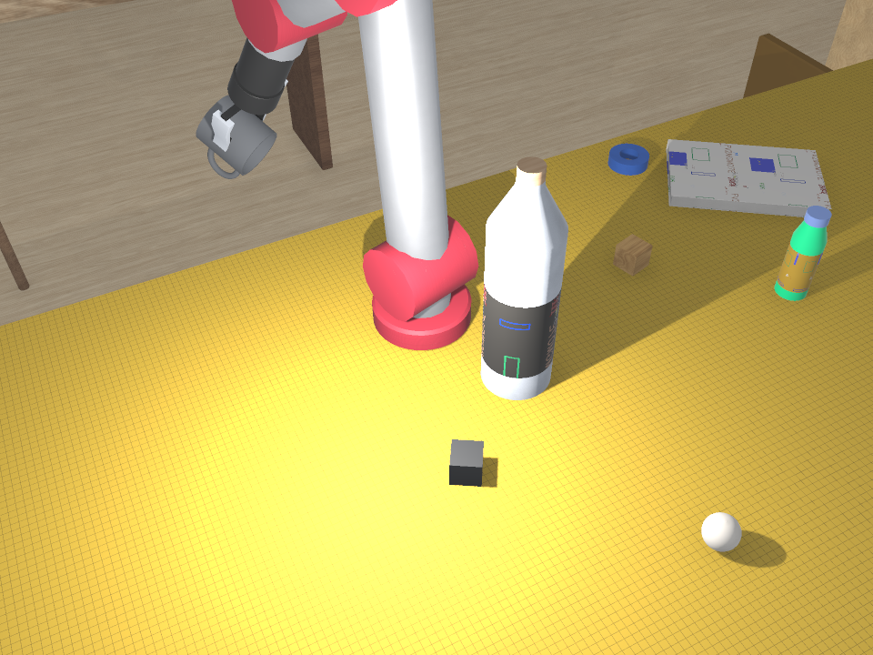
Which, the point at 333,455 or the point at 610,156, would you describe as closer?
the point at 333,455

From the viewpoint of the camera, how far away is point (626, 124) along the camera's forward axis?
2.898m

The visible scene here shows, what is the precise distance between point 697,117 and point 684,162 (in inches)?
7.07

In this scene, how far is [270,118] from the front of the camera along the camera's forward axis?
2947 mm

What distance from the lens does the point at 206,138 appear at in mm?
1292

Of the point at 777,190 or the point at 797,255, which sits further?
the point at 777,190

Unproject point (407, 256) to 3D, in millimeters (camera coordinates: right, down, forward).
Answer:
(-35, -85, 1043)

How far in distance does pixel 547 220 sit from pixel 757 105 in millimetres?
849

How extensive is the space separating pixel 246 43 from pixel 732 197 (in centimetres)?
74.5

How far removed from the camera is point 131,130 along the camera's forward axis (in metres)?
2.903

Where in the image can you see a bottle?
(803, 255)

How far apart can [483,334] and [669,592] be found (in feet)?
1.154

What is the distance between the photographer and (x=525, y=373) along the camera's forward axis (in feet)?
3.361

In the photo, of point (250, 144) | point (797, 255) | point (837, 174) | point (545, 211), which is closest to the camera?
point (545, 211)

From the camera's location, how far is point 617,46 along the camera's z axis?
10.799ft

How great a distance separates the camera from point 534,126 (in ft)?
9.487

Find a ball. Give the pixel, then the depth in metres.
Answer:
(721, 531), 0.882 metres

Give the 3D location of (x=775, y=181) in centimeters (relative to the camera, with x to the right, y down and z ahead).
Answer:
(52.7, -22.7, 134.6)

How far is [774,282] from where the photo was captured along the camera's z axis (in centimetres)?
120.7
